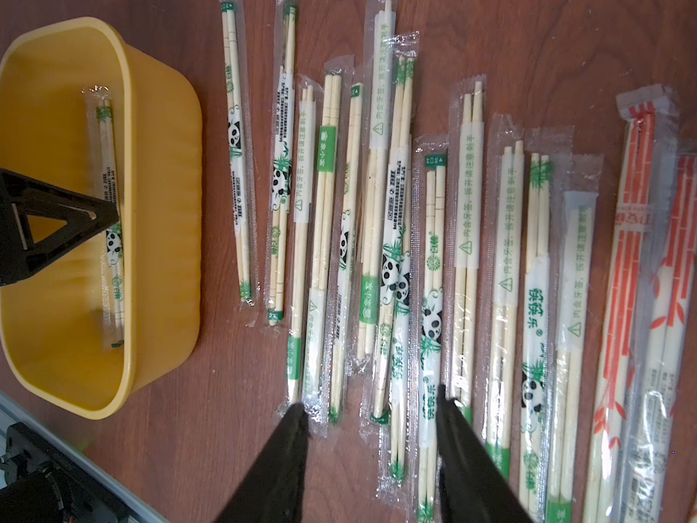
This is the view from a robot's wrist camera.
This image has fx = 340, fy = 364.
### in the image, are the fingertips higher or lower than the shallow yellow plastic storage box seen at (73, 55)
Lower.

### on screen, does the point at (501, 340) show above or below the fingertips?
Above.

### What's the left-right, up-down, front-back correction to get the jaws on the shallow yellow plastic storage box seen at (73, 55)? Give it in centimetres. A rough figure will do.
23 cm to the left, 8 cm up, 21 cm forward.

